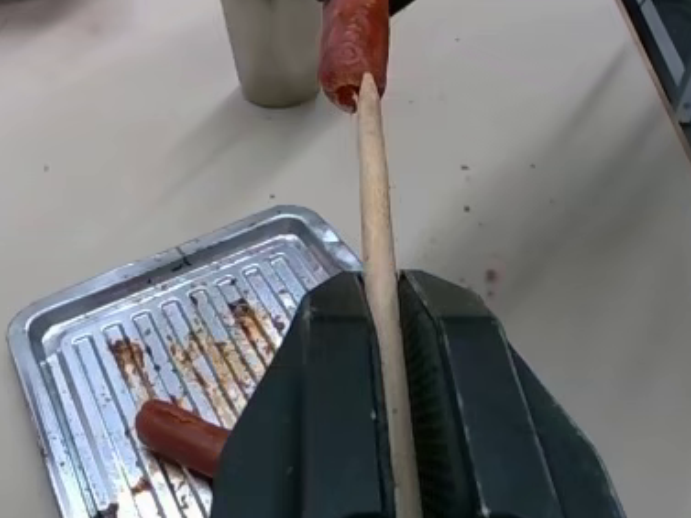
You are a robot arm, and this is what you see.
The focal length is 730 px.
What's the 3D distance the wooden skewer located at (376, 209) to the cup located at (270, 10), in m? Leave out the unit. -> 0.282
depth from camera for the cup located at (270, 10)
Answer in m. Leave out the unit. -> 0.363
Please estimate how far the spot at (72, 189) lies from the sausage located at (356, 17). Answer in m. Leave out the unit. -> 0.234
